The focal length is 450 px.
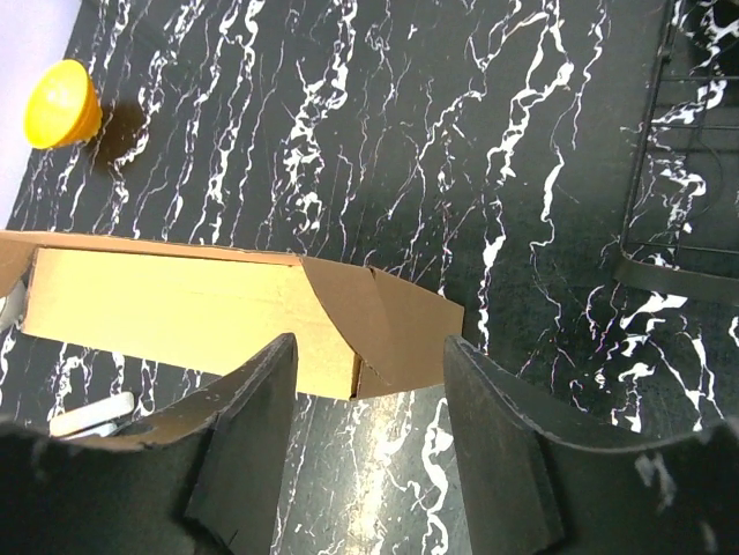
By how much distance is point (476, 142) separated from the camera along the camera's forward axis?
0.396 m

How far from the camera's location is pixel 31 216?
650mm

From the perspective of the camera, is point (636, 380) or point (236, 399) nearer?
point (236, 399)

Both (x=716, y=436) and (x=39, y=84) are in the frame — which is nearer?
(x=716, y=436)

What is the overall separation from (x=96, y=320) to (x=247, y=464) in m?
0.236

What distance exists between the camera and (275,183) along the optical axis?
1.568 feet

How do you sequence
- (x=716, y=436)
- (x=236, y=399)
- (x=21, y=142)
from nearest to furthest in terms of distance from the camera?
(x=716, y=436), (x=236, y=399), (x=21, y=142)

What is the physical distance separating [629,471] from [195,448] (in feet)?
0.183

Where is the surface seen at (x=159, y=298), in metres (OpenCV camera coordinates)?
(-0.122, 0.009, 0.257)

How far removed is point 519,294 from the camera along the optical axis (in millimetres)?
355

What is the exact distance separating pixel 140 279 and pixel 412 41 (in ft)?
1.132

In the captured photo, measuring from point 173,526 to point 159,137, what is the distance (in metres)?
0.604

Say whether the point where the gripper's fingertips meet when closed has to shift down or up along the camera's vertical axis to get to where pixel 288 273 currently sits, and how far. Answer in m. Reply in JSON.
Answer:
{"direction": "up", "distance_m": 0.024}

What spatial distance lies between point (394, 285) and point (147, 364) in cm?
38.8

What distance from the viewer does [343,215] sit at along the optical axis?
435mm

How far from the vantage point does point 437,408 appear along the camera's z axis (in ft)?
1.192

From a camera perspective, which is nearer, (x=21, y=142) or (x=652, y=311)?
(x=652, y=311)

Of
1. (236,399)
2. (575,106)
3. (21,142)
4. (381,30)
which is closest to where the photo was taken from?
(236,399)

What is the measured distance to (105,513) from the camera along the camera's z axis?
4.9cm

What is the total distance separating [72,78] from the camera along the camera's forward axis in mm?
605

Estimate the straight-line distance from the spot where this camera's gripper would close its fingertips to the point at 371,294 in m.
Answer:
0.053

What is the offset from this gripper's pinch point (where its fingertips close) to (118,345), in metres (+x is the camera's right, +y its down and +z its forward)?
(-0.149, 0.017, 0.115)

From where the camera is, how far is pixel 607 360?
32.1 cm

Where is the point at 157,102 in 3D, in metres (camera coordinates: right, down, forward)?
(-0.283, -0.235, 0.585)

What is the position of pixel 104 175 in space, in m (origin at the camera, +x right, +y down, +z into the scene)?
(-0.361, -0.144, 0.600)

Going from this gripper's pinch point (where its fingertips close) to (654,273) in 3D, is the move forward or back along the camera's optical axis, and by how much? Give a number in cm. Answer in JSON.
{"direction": "forward", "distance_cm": 11.4}

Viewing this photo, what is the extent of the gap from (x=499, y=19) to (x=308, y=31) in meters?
0.213
